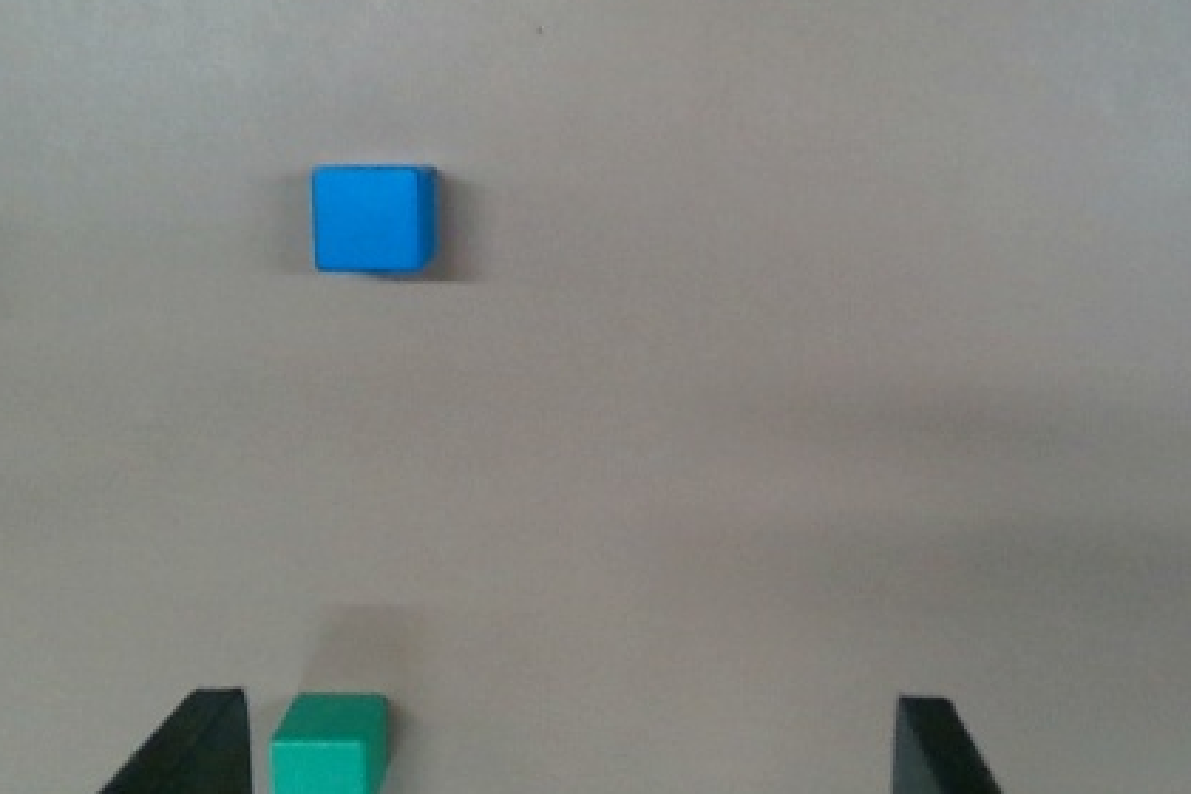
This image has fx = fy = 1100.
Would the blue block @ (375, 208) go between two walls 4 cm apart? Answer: No.
